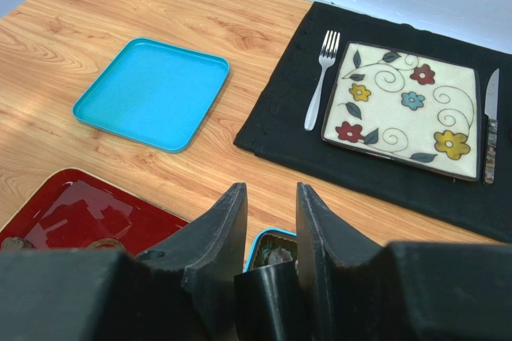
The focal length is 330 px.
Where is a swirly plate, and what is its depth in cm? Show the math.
Position in the image: (404, 107)
Edges: (333, 87), (480, 127)
Size in the image = sqrt((480 - 333)^2 + (127 - 87)^2) = 152 px
Real size ≈ 21.4 cm
Depth = focal length * real size / size in the image = 330 * 21.4 / 152 = 46.5 cm
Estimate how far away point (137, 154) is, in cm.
45.9
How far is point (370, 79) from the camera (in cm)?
51.9
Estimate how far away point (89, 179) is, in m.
0.426
